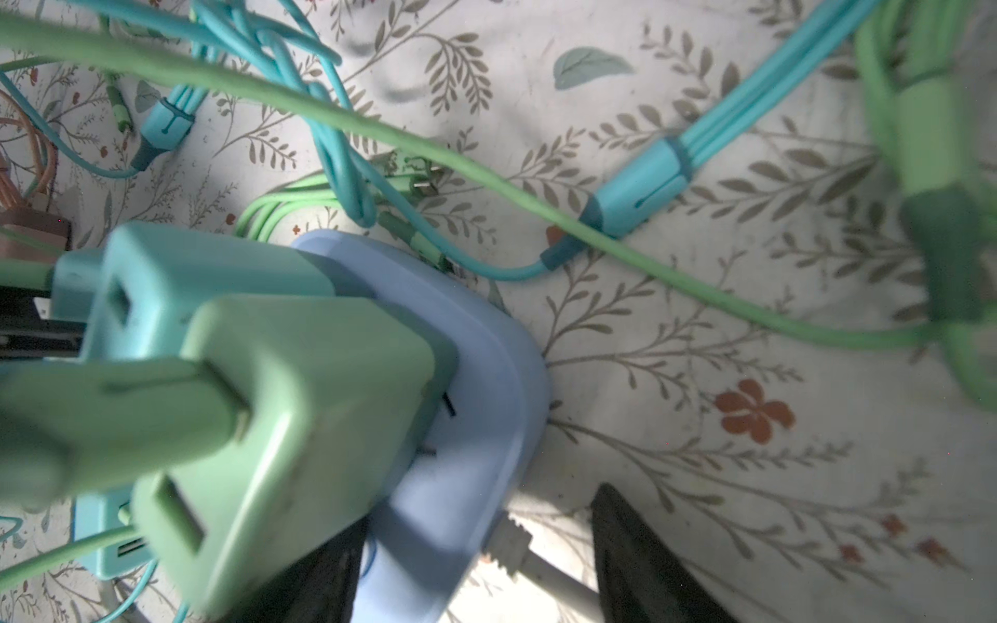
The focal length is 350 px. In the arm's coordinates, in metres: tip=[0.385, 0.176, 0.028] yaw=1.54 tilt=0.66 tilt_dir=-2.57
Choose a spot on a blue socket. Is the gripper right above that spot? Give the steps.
Blue socket: pixel (486, 378)
Where the gripper would land: (477, 502)
Error right in the picture ≈ 0.007 m
Error up in the picture ≈ 0.033 m
Picture right, in the arm's axes = (cos(yaw), sin(yaw)) = (cos(1.54), sin(1.54)) = (0.031, 1.000)
Picture up, in the arm's axes = (-sin(yaw), cos(yaw)) = (-1.000, 0.031)
Move = error right × picture right + error up × picture up = 0.007 × (0.031, 1.000) + 0.033 × (-1.000, 0.031) = (-0.033, 0.008) m
New position = tip + move = (0.385, 0.176) + (-0.033, 0.008) = (0.352, 0.184) m
Distance to move = √((-0.033)² + 0.008²) = 0.034 m
Lined up (within 0.02 m)? 0.034 ≥ 0.02, so no
